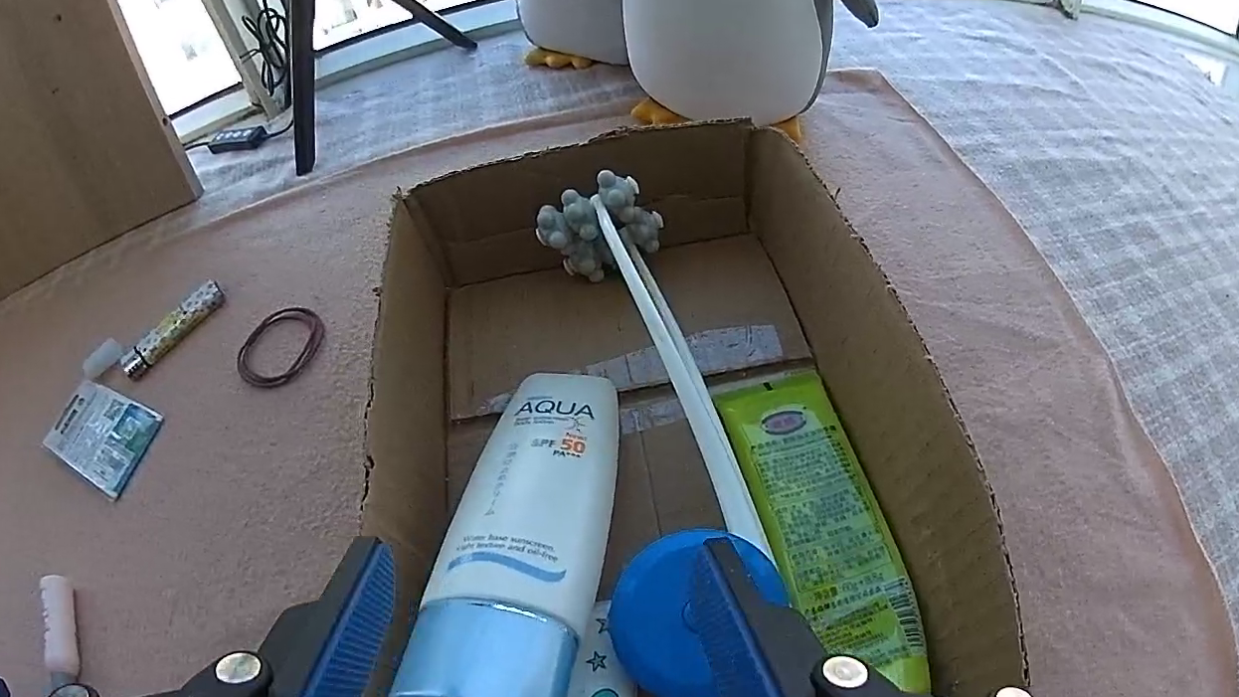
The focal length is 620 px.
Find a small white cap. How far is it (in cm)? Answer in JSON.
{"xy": [107, 353], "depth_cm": 33.6}
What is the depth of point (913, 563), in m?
0.17
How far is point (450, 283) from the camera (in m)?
0.29
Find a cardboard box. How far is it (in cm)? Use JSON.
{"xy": [771, 281], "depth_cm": 25.9}
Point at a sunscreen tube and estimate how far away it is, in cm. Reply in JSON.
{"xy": [511, 592], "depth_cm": 14.8}
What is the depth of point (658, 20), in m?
0.28
